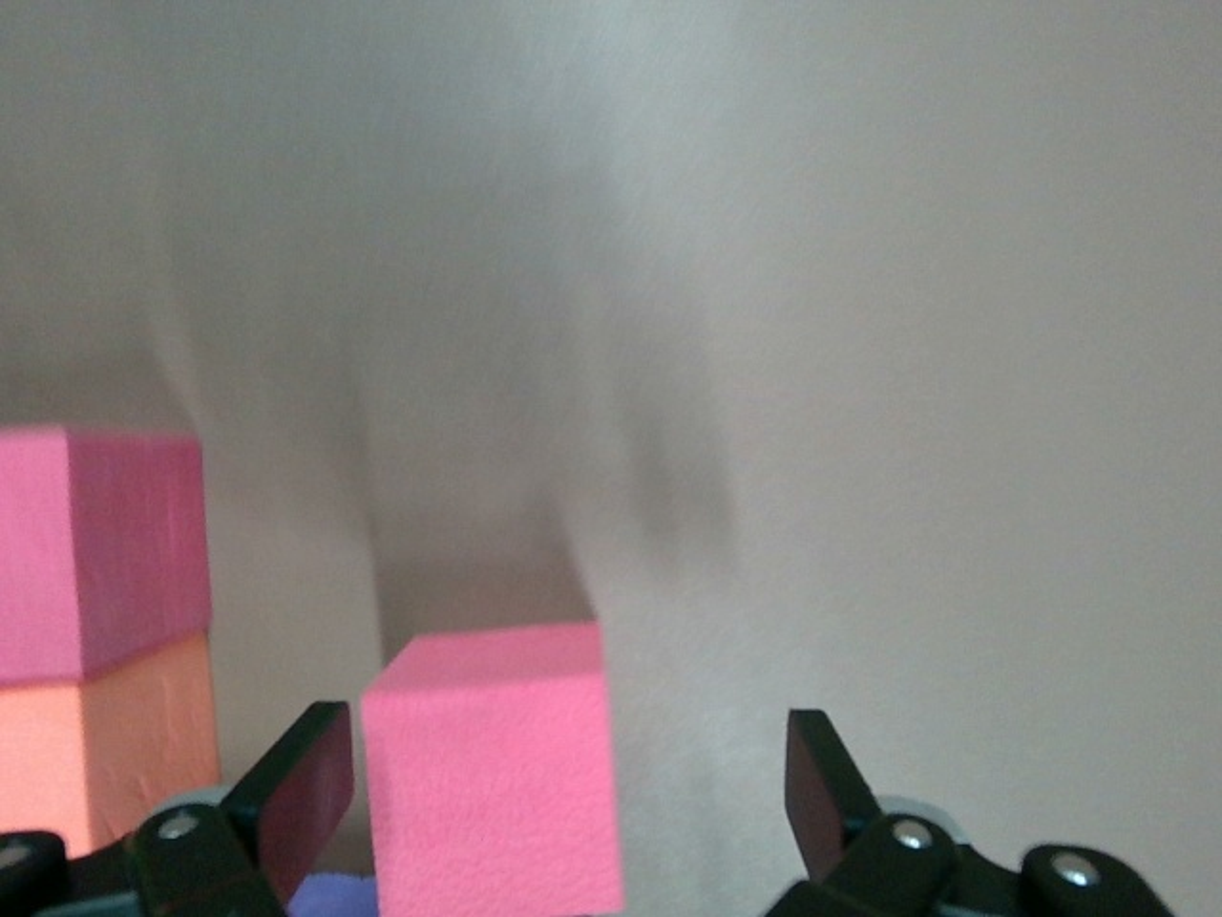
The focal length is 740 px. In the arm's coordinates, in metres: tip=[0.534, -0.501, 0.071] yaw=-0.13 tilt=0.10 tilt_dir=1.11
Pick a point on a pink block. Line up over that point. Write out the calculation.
Pink block: at (485, 721)
Going straight down, the gripper lands at: (570, 746)
Offset right in the image ≈ -0.018 m
Offset up in the image ≈ 0.006 m
Image right, in the arm's axes = (cos(yaw), sin(yaw)) = (cos(-0.13), sin(-0.13)) = (0.992, -0.130)
Image up, in the arm's axes = (-sin(yaw), cos(yaw)) = (0.130, 0.992)
Move = offset right · image right + offset up · image up = -0.018 · (0.992, -0.130) + 0.006 · (0.130, 0.992) = (-0.017, 0.008) m
Goal = tip + move = (0.534, -0.501) + (-0.017, 0.008) = (0.517, -0.493) m
Distance to move = √((-0.017)² + 0.008²) = 0.019 m
Already lined up (within 0.02 m)? 0.019 < 0.02, so yes
